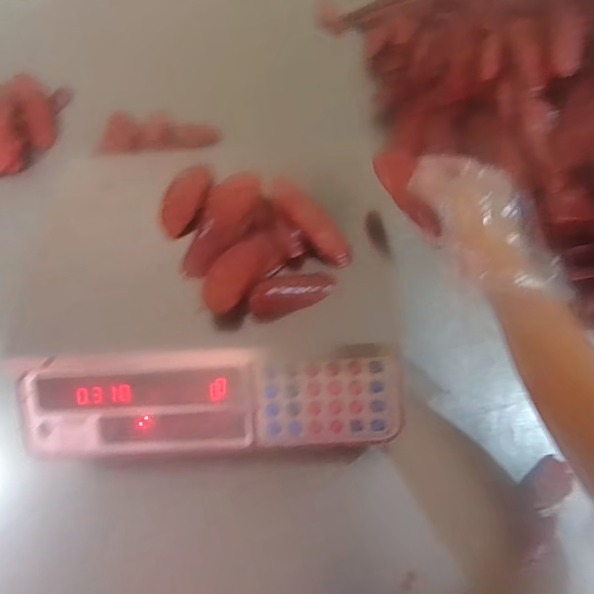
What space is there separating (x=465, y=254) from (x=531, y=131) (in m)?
0.24

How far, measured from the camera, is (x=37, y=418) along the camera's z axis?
0.45 meters

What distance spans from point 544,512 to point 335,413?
223 mm

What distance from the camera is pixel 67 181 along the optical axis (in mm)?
517

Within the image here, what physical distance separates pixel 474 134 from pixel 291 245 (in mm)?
281

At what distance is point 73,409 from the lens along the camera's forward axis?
44.3 cm

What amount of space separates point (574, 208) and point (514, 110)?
12.7 cm

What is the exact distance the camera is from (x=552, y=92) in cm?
51.9

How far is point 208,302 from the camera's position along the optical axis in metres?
0.41

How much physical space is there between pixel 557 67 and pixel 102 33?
3.776 ft

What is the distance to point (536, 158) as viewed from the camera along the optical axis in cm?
51.2

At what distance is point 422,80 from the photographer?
635 millimetres

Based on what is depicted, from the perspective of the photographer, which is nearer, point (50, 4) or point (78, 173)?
point (78, 173)

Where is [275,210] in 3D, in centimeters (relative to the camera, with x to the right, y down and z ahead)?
(-2.0, -8.2, 45.4)

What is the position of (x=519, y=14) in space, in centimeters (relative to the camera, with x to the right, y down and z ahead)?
(24.4, -30.9, 52.2)

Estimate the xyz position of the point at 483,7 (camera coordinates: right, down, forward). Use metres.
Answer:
(0.223, -0.346, 0.570)

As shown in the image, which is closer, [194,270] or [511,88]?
[194,270]

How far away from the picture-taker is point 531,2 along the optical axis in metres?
0.52

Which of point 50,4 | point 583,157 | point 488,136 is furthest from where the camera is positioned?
point 50,4

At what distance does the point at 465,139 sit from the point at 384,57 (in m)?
0.23

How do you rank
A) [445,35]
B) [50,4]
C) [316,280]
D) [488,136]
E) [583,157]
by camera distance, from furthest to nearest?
[50,4]
[445,35]
[488,136]
[583,157]
[316,280]

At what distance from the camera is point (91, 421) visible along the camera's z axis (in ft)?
1.46

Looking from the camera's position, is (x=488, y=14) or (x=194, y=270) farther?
(x=488, y=14)
